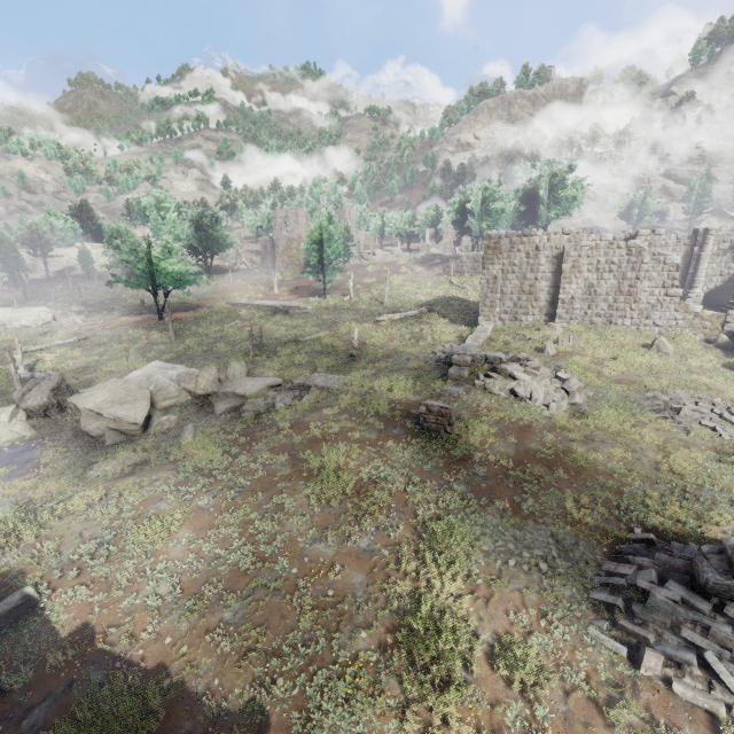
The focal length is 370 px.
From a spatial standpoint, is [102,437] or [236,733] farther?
[102,437]

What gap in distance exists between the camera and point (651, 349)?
20.2m

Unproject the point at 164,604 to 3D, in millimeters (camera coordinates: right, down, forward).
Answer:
(-4649, 5466, 8430)

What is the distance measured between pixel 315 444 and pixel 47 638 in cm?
796

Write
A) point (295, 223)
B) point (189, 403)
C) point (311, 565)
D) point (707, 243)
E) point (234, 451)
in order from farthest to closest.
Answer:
point (295, 223) → point (707, 243) → point (189, 403) → point (234, 451) → point (311, 565)

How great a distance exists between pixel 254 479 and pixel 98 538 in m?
4.21

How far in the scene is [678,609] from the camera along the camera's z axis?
746 cm

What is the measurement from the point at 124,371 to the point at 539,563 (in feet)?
94.2

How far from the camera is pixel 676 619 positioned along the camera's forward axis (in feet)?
24.4

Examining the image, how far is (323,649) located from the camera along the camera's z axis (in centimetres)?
746

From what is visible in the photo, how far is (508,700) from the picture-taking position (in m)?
6.67

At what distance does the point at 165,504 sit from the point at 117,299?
5955 cm

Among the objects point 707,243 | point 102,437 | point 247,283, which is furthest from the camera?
point 247,283

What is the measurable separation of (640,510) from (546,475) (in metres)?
2.52

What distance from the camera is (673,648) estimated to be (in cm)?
705

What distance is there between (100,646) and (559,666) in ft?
30.5

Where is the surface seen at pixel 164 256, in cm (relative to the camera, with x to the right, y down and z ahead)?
(-2360, -1290, 4278)

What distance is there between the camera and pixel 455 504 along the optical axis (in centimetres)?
1093

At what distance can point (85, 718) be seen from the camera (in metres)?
6.62

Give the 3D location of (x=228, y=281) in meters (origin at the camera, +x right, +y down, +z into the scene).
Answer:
(-25.35, -15.67, 67.31)

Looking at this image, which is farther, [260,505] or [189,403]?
[189,403]

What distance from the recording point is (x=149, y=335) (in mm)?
35875

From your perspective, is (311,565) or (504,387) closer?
(311,565)
